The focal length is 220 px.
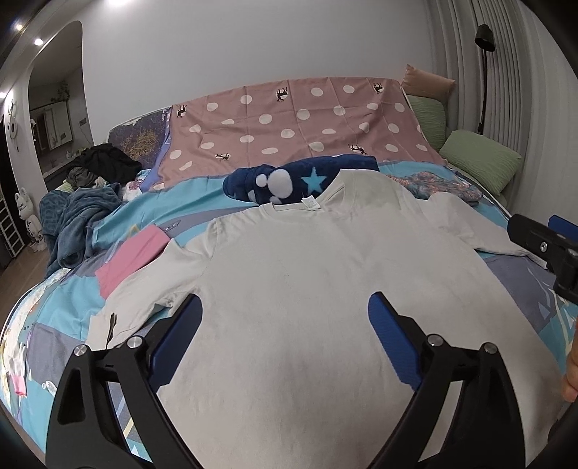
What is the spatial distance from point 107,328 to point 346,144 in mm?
1084

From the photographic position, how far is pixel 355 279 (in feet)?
0.871

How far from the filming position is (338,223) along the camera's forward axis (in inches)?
14.34

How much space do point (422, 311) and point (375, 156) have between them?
0.845m

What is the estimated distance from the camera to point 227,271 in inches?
11.61

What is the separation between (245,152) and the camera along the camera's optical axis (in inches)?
35.84

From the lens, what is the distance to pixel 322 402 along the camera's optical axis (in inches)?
5.79

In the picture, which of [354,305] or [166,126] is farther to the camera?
[166,126]

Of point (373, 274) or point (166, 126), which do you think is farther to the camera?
point (166, 126)

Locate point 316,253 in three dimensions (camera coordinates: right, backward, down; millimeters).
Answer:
(42, -312, 27)

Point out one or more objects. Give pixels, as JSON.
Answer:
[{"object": "bed", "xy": [65, 299]}]

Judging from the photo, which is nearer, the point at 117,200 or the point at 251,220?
the point at 251,220

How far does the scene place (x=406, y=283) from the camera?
24.8cm

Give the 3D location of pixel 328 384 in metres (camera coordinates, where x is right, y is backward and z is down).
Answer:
(0.037, -0.162, 0.132)

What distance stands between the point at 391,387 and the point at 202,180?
2.619 ft

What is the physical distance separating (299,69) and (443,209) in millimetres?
1217

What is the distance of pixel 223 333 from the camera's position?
0.711 ft

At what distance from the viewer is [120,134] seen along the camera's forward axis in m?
1.041
